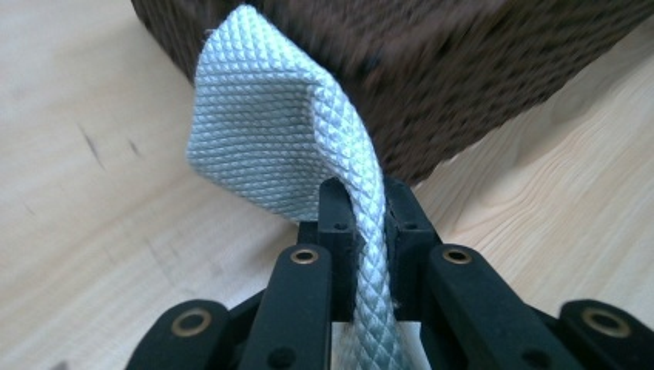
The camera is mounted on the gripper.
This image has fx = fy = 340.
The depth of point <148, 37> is 26.4cm.
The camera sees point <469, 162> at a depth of 22.0cm.
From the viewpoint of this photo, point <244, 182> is 12.8cm away.
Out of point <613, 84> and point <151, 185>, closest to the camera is point <151, 185>.
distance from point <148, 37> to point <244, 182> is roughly 21.0cm
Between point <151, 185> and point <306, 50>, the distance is 14.8cm.
